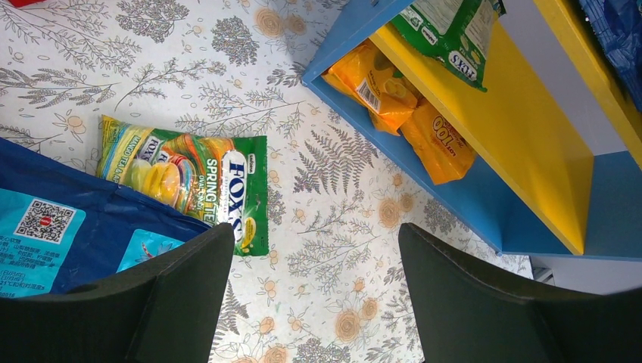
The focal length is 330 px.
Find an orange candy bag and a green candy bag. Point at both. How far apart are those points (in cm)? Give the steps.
Orange candy bag: pixel (364, 76), depth: about 39.9 cm
Green candy bag: pixel (201, 174), depth: about 32.5 cm
Offset across the image: about 21.2 cm
Depth offset = 39.9 - 32.5 = 7.4 cm
Total distance = sqrt(offset across the image^2 + depth offset^2) = sqrt(21.2^2 + 7.4^2) = 22.5 cm
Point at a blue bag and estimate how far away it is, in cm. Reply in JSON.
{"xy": [83, 227], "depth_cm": 25.4}
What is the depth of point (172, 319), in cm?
8.6
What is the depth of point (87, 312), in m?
0.055
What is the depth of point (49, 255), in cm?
24.3
